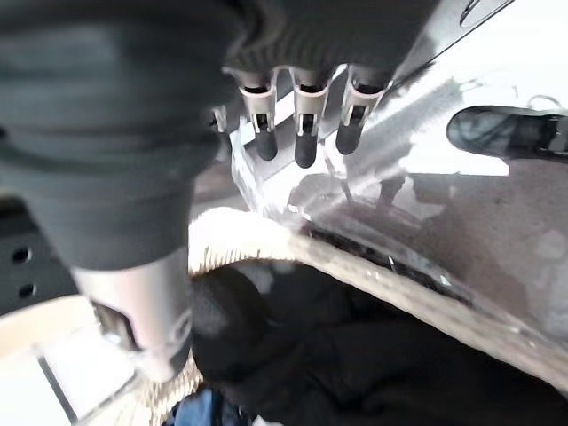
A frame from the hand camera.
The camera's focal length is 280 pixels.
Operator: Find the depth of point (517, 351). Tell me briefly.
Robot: From where the picture was taken, point (517, 351) is about 0.142 m away.
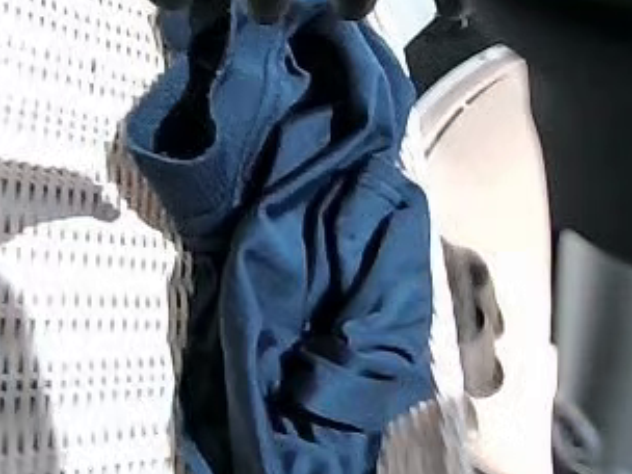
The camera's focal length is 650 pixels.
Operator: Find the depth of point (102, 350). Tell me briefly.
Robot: From where the picture was taken, point (102, 350) is about 0.250 m away.
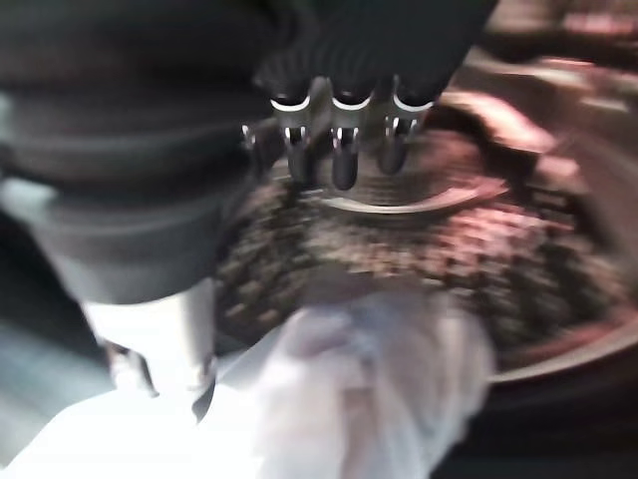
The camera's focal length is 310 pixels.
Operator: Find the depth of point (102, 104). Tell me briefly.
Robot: From where the picture was taken, point (102, 104) is about 0.044 m away.
